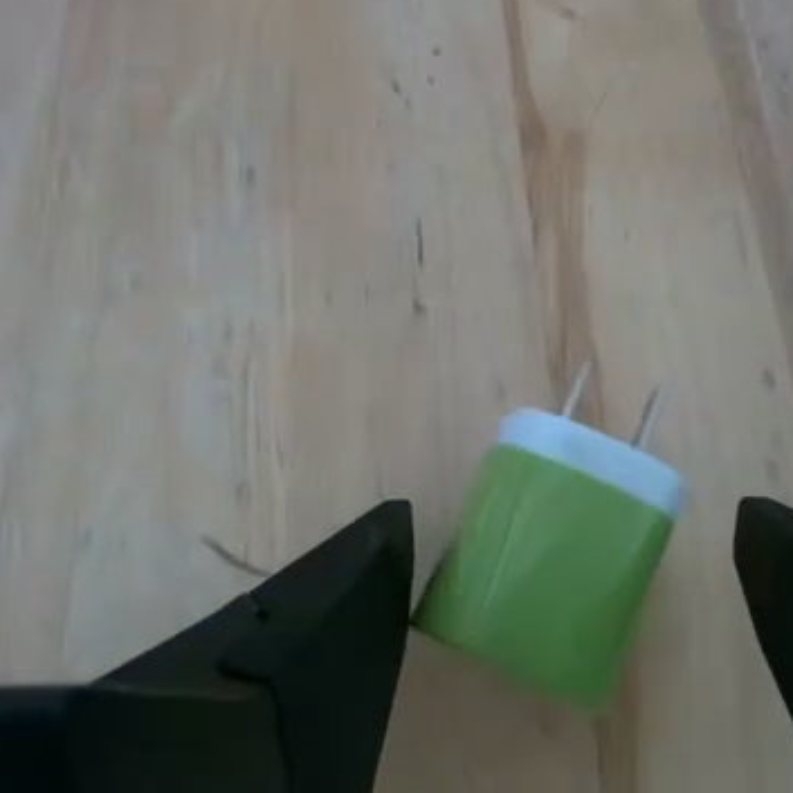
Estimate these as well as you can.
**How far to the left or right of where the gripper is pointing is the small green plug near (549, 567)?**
left: 0.4 centimetres

